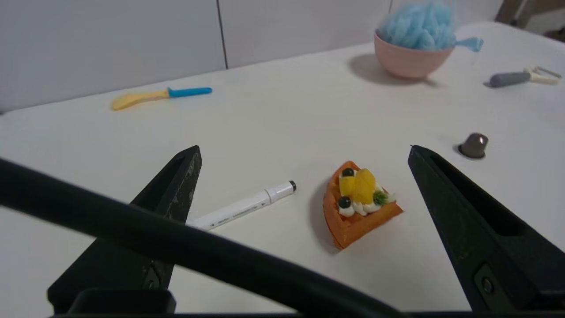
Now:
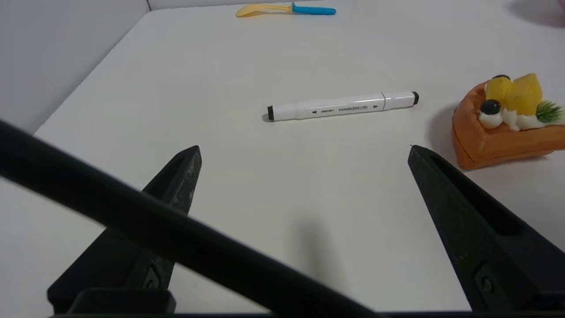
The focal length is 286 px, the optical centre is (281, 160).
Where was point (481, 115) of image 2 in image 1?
[339, 209]
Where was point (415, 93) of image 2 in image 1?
[292, 183]
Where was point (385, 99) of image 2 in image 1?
[269, 196]
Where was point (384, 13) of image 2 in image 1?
[254, 83]
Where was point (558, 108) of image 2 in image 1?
[385, 193]
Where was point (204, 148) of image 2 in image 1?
hidden
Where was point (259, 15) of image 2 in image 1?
[136, 104]
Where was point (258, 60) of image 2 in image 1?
[147, 167]
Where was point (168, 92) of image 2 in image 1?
[54, 235]
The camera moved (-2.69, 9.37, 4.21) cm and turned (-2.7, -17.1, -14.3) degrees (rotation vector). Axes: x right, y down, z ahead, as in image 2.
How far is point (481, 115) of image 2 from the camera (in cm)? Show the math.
In image 1: (339, 209)
Lens distortion: small
Corrected for the turn = (339, 209) rotated by (2.7, 17.1, 14.3) degrees = (420, 225)
Shift in y = 225 − 115 = 110 px
Pixels from centre = 225 − 160 = 65 px
Depth = (focal length × move down − pixels from centre × move ahead) ÷ shift = (286 × 9.37 − 65 × 4.21) ÷ 110 = (2679.82 − 273.65) ÷ 110 = 2406.17 ÷ 110 = 21.9 cm
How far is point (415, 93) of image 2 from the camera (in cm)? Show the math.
In image 1: (292, 183)
Lens distortion: small
Corrected for the turn = (292, 183) rotated by (2.7, 17.1, 14.3) degrees = (375, 184)
Shift in y = 184 − 93 = 91 px
Pixels from centre = 184 − 160 = 24 px
Depth = (focal length × move down − pixels from centre × move ahead) ÷ shift = (286 × 9.37 − 24 × 4.21) ÷ 91 = (2679.82 − 101.04) ÷ 91 = 2578.78 ÷ 91 = 28.3 cm
